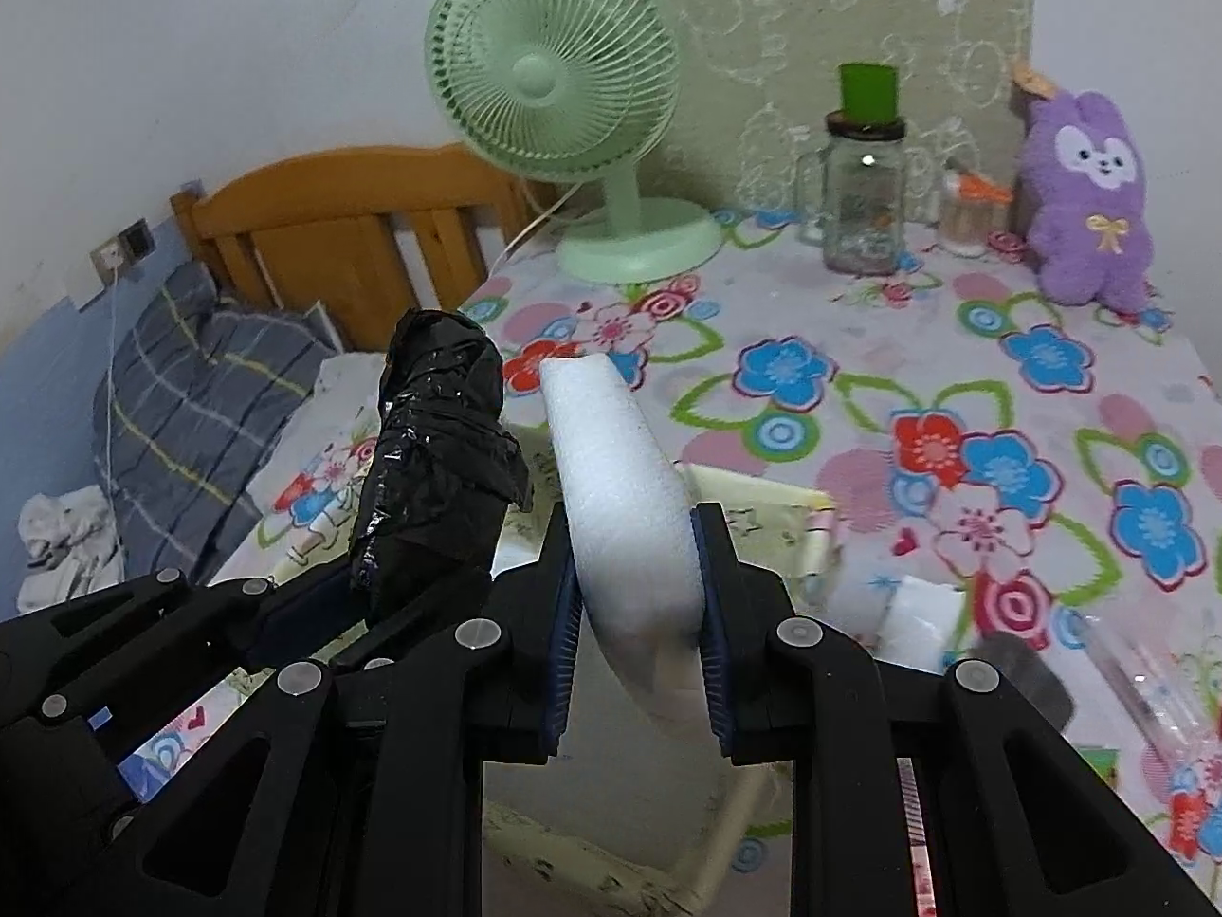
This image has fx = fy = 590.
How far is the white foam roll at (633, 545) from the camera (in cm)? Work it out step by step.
True size ≈ 2.1 cm
Opposite edges: (574, 557), (692, 535)
Apparent size = sqrt((692 - 574)^2 + (557 - 535)^2) = 120 px
Depth = focal length * true size / apparent size = 590 * 2.1 / 120 = 10.3 cm
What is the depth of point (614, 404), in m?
0.126
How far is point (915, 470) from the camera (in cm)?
32.0
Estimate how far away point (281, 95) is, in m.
0.757
